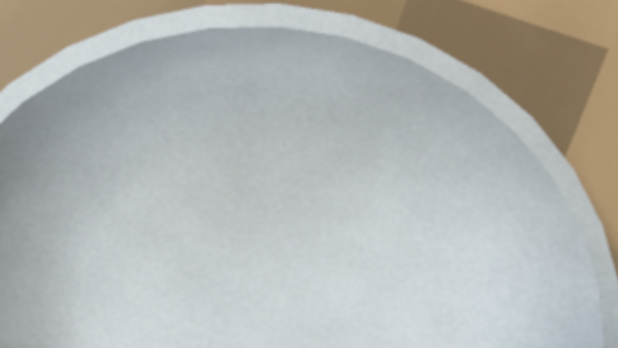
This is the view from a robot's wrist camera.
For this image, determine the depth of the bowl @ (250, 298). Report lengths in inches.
6.1
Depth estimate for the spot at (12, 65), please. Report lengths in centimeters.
14.6
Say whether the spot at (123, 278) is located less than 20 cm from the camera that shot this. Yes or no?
yes
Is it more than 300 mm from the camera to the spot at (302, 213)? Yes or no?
no
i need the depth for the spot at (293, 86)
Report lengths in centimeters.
13.9
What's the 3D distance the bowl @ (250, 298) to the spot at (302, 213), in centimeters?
1.8
